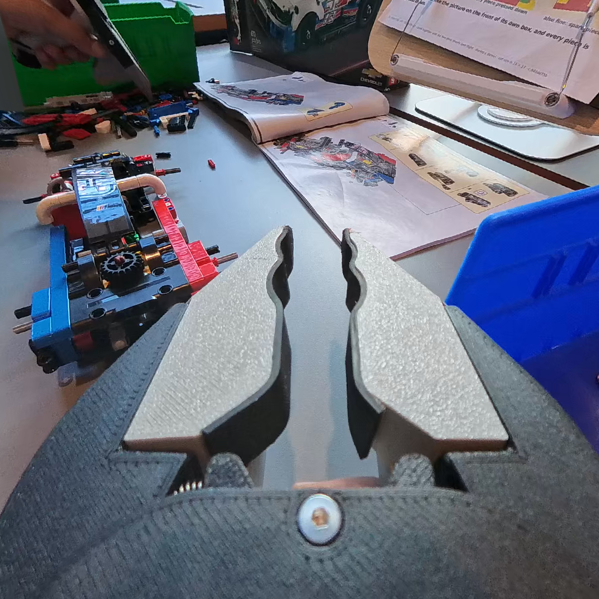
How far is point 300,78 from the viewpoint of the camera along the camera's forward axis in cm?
59.2

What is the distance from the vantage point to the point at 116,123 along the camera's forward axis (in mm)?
483

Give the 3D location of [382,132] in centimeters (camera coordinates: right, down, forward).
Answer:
(10.5, -21.0, 43.0)

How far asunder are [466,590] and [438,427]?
0.081 ft

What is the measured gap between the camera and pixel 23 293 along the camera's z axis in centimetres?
26.9

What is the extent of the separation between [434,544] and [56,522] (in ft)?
0.174

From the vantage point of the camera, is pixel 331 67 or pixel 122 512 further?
pixel 331 67

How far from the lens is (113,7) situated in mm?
638

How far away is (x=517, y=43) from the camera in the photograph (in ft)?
1.062

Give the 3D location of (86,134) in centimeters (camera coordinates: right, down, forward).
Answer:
(-26.7, -21.2, 46.0)

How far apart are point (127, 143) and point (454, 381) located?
490mm

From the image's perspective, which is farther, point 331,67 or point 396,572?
point 331,67

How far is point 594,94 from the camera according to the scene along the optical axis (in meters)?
0.284

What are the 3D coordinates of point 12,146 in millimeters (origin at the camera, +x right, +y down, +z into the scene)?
(-350, -191, 453)

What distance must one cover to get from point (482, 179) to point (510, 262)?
0.779ft

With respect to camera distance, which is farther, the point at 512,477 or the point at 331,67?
the point at 331,67

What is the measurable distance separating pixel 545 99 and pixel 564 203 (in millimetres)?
245

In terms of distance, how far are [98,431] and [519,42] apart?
450 mm

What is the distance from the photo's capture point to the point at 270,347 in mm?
83

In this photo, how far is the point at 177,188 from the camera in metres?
0.363

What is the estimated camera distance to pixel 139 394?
0.246 ft
